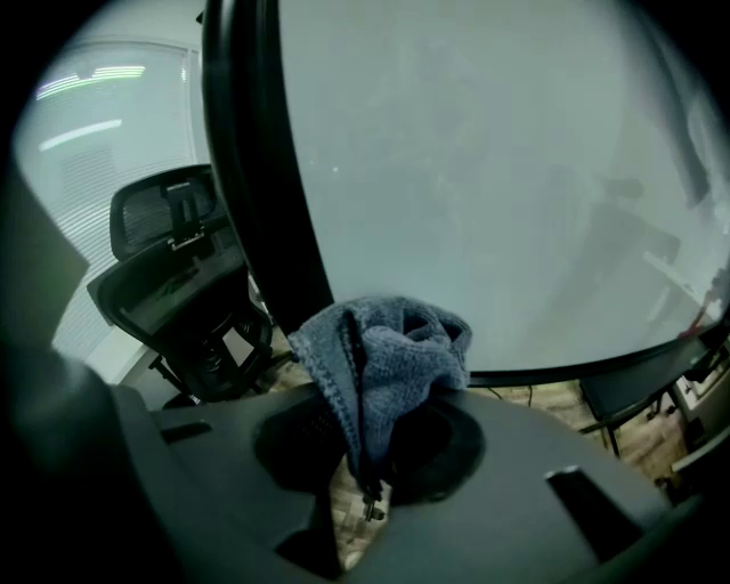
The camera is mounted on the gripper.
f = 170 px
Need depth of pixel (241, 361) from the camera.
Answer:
Somewhere near 23.5 in.
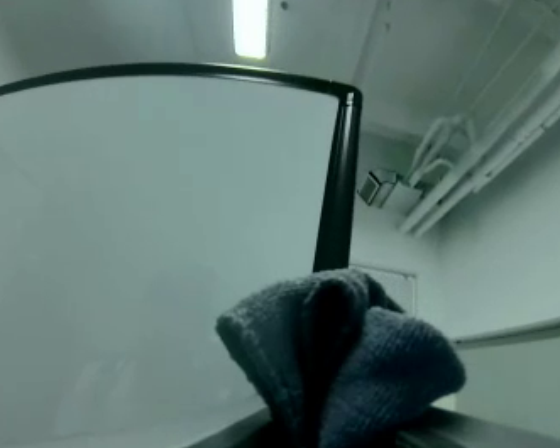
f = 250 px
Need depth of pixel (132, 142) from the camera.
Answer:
Somewhere near 7.5 in.
